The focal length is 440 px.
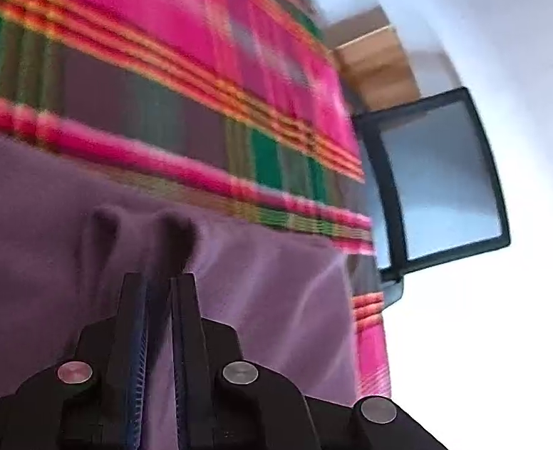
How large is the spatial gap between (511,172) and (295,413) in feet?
3.951

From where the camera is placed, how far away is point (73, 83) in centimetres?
15.8

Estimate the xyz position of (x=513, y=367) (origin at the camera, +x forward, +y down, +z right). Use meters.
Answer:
(1.026, 0.391, 0.660)

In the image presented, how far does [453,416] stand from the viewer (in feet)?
3.588

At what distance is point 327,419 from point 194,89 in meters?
0.196

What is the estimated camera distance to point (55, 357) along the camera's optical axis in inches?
4.43

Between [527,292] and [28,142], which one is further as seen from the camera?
[527,292]

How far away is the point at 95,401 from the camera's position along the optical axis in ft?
0.243

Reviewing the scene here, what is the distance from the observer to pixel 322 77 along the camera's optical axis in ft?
1.442

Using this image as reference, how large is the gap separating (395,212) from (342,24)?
0.661 meters

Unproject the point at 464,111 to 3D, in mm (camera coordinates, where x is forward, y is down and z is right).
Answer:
(1082, -279, 518)

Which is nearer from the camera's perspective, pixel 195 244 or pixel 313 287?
pixel 195 244

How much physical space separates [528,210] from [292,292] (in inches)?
42.73

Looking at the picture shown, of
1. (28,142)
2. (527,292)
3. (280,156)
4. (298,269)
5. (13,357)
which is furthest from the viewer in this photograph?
(527,292)

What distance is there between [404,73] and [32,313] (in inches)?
50.95

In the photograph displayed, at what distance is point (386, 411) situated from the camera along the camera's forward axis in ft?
0.257

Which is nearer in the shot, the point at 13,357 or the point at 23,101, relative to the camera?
the point at 13,357

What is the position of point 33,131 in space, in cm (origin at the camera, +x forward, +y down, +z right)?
(13.7, -3.2, -8.6)

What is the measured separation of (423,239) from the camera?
3.648 feet

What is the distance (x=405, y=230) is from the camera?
1138 mm

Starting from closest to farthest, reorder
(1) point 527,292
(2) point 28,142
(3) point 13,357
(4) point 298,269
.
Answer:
(3) point 13,357
(2) point 28,142
(4) point 298,269
(1) point 527,292

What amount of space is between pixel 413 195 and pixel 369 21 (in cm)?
57.0

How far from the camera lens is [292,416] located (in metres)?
0.075
